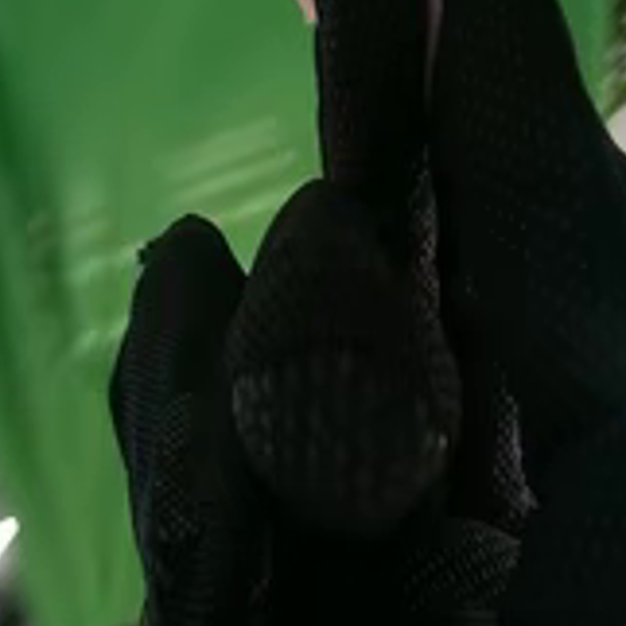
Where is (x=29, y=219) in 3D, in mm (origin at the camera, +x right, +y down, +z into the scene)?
(-660, -124, 1058)

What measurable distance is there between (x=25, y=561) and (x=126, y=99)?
2.446ft

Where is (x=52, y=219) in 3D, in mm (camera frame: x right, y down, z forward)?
(-611, -125, 1065)

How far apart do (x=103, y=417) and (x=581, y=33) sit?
1.426 meters

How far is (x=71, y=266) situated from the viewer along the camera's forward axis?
3.585ft

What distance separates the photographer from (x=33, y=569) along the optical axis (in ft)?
4.047

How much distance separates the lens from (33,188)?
3.435 feet

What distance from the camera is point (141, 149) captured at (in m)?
1.081

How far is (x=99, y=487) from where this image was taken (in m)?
1.210

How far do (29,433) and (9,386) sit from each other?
0.263 ft

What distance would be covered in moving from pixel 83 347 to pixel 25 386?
5.64 inches

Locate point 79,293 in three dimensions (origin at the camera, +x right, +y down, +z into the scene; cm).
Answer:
(-56.7, -2.9, 110.8)

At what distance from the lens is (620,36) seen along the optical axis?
2.485 meters

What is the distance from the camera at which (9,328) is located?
1.094 metres

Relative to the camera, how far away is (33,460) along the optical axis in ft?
3.823

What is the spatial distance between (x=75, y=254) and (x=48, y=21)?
11.91 inches

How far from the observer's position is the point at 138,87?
1.052 metres

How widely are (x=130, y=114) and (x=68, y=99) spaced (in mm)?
131
